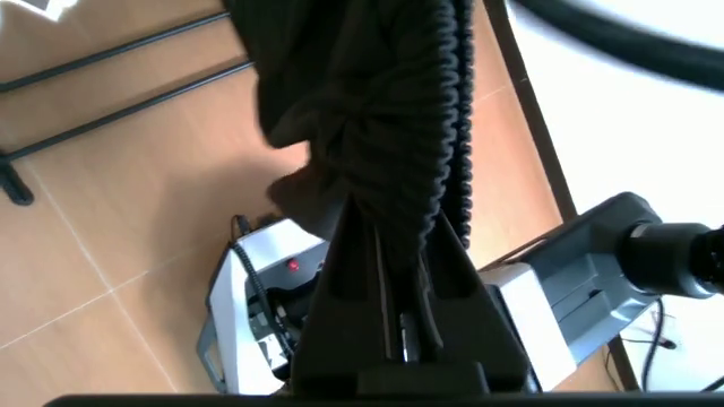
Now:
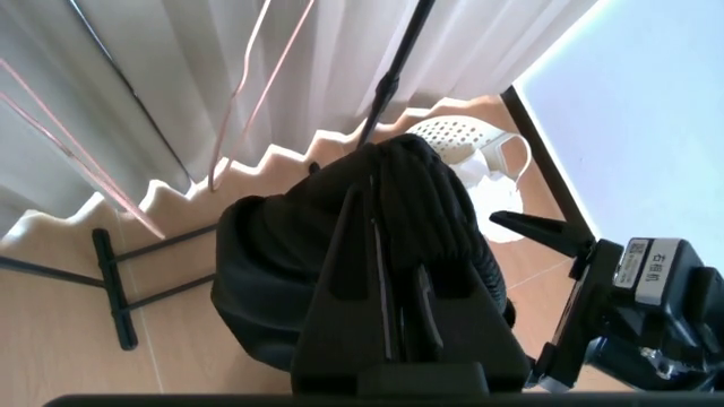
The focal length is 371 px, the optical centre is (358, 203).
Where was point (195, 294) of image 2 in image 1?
[96, 137]
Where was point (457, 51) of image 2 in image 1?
out of view
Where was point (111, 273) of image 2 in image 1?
out of view
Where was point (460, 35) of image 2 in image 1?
out of view
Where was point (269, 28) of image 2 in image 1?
out of view
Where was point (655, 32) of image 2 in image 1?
out of view
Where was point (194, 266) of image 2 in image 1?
[82, 105]
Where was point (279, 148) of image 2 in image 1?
out of view
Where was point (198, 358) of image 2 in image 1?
[115, 207]
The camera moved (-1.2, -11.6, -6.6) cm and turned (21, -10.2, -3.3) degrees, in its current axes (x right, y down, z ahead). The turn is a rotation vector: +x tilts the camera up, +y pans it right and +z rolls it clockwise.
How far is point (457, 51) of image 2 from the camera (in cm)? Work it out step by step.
Match in image 1: out of view, so can't triangulate
Estimated depth ≈ 119.9 cm
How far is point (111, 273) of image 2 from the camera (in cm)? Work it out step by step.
Match in image 1: out of view, so can't triangulate
Estimated depth ≈ 116.2 cm
